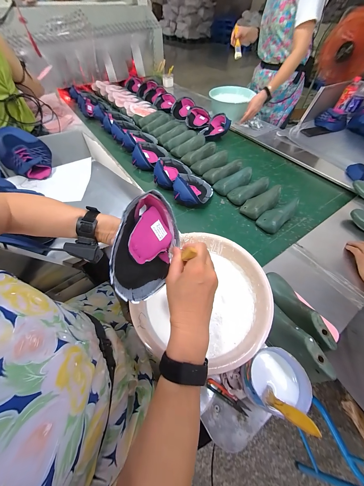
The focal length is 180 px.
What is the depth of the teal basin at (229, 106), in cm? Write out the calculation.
Edge pixels: (208, 93), (256, 93)
Actual span ≈ 33.9 cm
Apparent span = 256 - 208 = 48 px
Distance = focal length · actual span / apparent span = 180 · 33.9 / 48 = 127.1 cm
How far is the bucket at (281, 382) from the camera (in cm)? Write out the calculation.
Edge pixels: (242, 382), (310, 382)
Actual span ≈ 13.9 cm
Apparent span = 310 - 242 = 68 px
Distance = focal length · actual span / apparent span = 180 · 13.9 / 68 = 36.8 cm
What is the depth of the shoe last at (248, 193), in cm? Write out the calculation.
Edge pixels: (229, 201), (268, 178)
Actual span ≈ 20.1 cm
Apparent span = √((268 - 229)² + (201 - 178)²) = 45 px
Distance = focal length · actual span / apparent span = 180 · 20.1 / 45 = 80.4 cm
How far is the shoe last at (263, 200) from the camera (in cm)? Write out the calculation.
Edge pixels: (241, 214), (281, 186)
Actual span ≈ 20.2 cm
Apparent span = √((281 - 241)² + (214 - 186)²) = 49 px
Distance = focal length · actual span / apparent span = 180 · 20.2 / 49 = 74.2 cm
